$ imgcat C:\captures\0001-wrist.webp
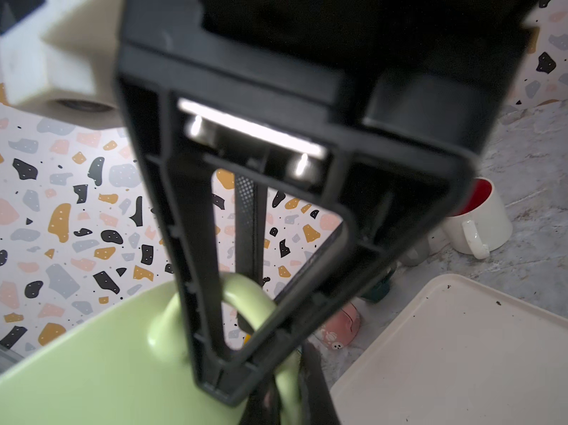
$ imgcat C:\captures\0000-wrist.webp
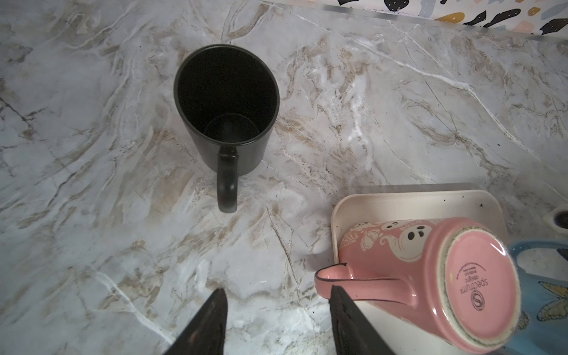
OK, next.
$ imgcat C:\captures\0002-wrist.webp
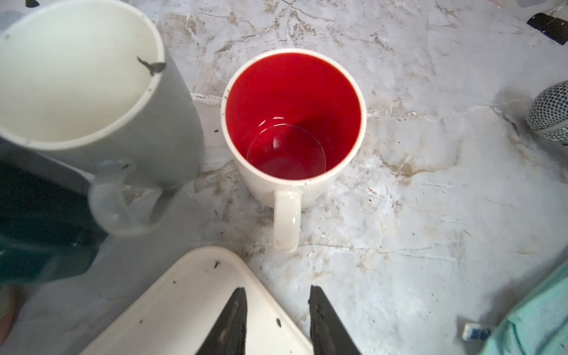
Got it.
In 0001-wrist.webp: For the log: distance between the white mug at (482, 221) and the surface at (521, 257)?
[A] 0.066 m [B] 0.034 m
[A]
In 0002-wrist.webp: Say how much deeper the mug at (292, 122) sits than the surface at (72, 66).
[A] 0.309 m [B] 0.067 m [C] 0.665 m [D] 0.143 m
[B]
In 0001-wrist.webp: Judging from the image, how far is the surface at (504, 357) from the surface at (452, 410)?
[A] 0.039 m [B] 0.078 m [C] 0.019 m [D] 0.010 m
[B]
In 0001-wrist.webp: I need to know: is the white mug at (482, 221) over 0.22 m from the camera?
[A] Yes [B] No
[A]
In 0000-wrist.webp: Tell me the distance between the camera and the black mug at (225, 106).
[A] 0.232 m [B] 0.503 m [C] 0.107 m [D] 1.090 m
[A]
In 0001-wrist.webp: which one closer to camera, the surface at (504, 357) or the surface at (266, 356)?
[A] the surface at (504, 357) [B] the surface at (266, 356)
[B]
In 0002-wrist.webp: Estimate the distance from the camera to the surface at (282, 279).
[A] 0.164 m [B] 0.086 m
[A]
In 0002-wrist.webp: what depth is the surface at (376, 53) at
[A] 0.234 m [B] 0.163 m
[A]
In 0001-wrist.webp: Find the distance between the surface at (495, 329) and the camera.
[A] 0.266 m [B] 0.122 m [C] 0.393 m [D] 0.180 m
[A]
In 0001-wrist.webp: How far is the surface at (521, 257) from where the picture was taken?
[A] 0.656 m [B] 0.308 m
[B]
